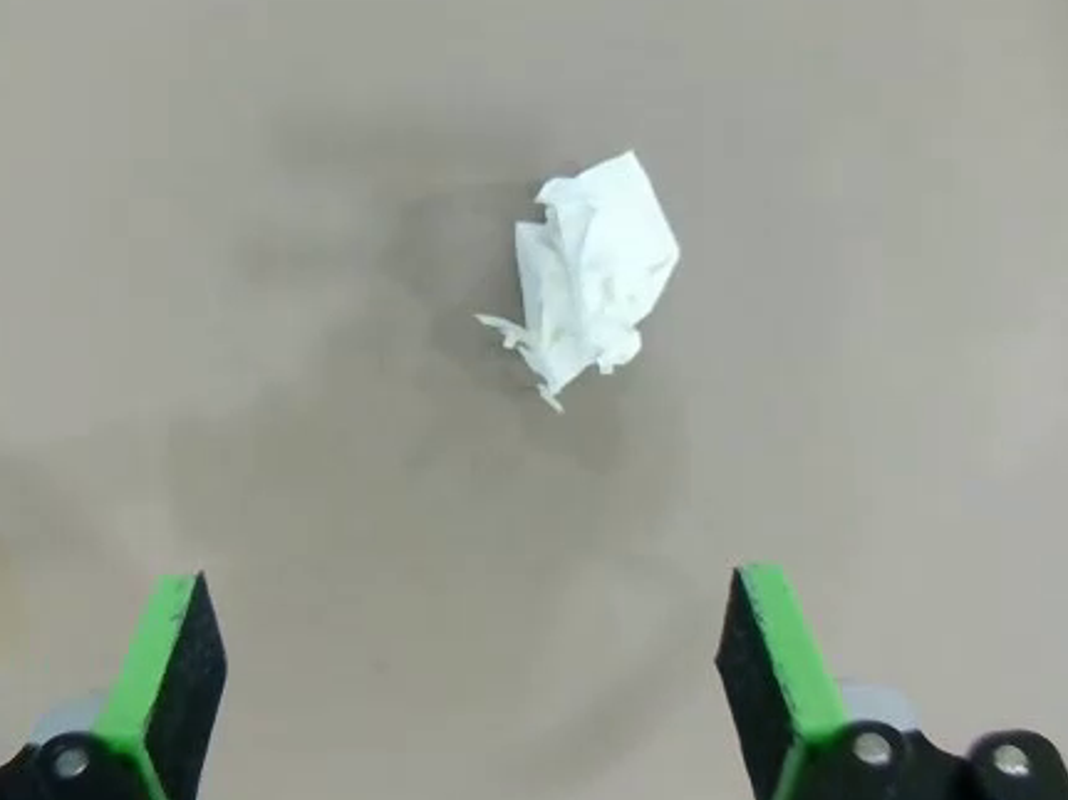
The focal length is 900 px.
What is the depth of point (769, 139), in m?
0.28
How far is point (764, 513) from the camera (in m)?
0.28
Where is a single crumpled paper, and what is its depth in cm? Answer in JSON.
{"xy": [586, 281], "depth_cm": 23.2}
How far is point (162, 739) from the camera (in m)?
0.10
